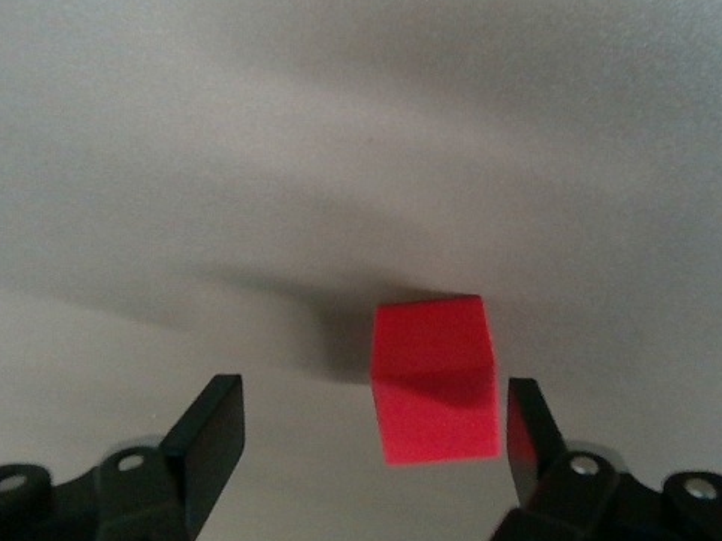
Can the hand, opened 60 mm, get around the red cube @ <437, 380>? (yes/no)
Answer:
Yes.
